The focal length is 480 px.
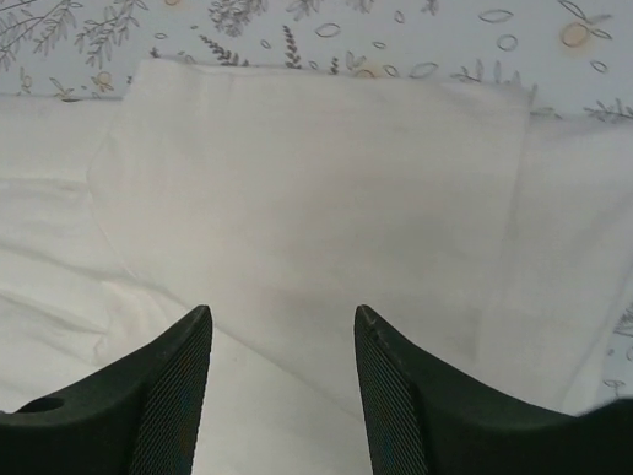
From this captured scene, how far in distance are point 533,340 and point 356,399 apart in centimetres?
7.9

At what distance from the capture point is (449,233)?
0.658ft

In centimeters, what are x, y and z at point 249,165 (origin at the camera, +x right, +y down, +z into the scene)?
(-3.2, -3.4, 22.7)

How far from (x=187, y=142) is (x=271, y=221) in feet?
0.19

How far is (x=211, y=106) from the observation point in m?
0.23

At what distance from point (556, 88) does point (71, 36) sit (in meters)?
0.24

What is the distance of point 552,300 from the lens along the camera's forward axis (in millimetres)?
190

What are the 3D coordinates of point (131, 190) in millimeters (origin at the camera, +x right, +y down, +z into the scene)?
(-97, -25, 249)

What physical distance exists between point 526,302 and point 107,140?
21.7 centimetres

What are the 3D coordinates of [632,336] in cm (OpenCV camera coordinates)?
(11.7, 3.7, 18.3)

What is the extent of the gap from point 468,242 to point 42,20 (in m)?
0.25

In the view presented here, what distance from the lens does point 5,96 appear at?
0.896ft

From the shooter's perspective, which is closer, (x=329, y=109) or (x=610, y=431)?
(x=610, y=431)

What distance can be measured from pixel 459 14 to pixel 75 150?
0.668 feet

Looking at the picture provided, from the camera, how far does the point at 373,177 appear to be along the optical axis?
20.9cm

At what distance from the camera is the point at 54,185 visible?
0.27 metres

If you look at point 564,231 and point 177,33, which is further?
point 177,33

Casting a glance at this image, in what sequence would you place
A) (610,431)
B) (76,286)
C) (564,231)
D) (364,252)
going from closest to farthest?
(610,431) → (564,231) → (364,252) → (76,286)

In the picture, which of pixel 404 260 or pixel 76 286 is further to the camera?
pixel 76 286

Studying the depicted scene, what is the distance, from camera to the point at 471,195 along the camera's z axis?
0.646 ft

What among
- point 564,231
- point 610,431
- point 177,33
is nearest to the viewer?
point 610,431

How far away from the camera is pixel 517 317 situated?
195 mm

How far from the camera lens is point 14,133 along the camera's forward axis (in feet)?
0.90
